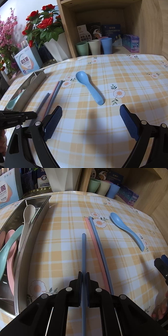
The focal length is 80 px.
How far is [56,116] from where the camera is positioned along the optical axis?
92mm

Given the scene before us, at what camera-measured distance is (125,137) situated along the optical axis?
0.332 ft

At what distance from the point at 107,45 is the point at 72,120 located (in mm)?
424

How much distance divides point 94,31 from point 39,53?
0.50 meters

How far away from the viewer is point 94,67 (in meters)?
0.32

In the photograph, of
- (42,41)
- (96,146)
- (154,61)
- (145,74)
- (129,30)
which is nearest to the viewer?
(96,146)

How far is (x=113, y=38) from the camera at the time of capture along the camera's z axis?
21.26 inches

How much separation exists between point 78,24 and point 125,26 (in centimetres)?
40.4

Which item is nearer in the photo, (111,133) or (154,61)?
(111,133)

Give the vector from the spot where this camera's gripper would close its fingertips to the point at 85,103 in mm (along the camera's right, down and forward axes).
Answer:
(-7, 7, 61)

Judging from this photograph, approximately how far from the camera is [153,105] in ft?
0.41

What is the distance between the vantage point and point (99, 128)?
0.429 ft

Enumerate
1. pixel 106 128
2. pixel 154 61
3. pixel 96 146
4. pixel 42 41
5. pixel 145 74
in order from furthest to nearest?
1. pixel 42 41
2. pixel 154 61
3. pixel 145 74
4. pixel 106 128
5. pixel 96 146

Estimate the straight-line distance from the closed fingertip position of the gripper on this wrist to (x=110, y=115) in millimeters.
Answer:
50

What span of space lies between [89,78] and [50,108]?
0.511 ft

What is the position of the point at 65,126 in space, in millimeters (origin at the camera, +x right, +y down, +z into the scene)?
(-42, 92, 152)

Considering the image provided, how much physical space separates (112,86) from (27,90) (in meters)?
0.30

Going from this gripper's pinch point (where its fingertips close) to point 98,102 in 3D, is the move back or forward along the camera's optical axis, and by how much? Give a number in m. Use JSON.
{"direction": "forward", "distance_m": 0.038}

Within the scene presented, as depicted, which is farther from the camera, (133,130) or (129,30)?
(129,30)

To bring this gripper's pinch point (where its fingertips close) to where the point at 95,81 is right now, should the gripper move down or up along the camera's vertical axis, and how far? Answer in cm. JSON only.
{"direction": "up", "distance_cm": 4.8}

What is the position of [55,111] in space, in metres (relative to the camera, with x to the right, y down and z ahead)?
(-0.037, 0.035, 0.093)

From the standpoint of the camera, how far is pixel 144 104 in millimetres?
137

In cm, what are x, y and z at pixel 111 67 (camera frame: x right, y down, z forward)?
(10.3, -6.2, 28.7)

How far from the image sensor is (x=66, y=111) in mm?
184

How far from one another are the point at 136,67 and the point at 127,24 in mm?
491

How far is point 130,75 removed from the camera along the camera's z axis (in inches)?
8.96

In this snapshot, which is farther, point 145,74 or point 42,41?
point 42,41
